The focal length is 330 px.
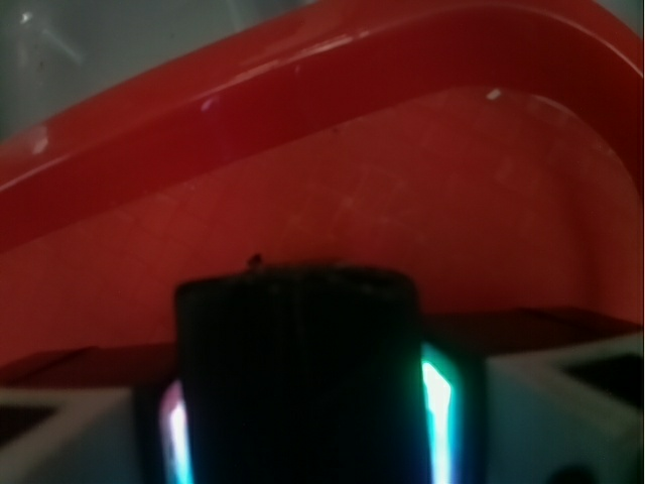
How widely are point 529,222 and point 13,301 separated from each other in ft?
0.419

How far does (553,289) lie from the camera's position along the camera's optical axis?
67 millimetres

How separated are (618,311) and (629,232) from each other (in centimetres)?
1.7

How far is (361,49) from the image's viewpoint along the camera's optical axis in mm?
62

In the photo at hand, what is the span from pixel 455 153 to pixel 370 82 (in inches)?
0.93

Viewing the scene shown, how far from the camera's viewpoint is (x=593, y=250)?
67 millimetres

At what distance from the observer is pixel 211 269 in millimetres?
76

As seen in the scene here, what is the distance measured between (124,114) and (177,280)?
0.037 metres

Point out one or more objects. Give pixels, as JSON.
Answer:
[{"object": "black box", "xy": [297, 373]}]

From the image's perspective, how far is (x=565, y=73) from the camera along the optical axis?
6.4cm

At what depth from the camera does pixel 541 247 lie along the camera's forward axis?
2.68 inches

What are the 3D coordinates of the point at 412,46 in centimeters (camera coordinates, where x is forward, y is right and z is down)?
(6.4, 2.1, -4.0)

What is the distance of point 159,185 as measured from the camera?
7.6cm

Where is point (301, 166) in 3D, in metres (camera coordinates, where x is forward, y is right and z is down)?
(0.074, -0.001, -0.018)

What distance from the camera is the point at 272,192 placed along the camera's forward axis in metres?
0.075
